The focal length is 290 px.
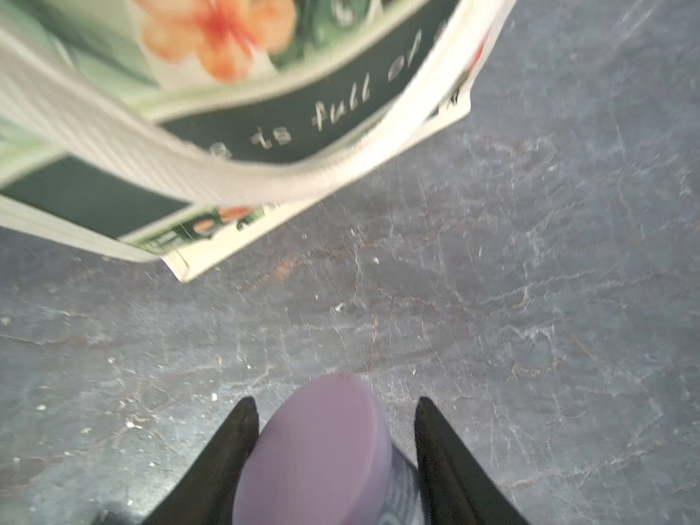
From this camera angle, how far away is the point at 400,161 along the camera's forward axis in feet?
0.866

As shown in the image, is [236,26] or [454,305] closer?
[236,26]

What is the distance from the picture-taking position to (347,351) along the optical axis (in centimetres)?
22.7

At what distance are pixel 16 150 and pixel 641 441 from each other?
1.223ft

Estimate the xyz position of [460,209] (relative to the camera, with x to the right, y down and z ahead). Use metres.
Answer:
(0.095, -0.043, 0.255)

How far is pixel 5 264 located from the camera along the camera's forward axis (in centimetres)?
24.2

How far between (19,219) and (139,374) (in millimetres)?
145

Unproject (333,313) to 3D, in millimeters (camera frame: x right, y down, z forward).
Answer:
(-13, 37, 233)

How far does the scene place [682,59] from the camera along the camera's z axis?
29.3 cm

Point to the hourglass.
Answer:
[317, 454]

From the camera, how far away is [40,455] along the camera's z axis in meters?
0.212

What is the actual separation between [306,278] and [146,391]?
145 mm

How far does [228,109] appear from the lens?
118mm

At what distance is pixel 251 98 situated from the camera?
11.9 centimetres

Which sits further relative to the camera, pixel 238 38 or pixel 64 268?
pixel 64 268

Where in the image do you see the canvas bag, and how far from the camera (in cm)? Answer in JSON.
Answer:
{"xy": [217, 46], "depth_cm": 9.8}

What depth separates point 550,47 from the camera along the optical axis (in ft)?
0.966

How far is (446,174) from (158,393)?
28.8 cm

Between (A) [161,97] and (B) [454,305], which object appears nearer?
(A) [161,97]
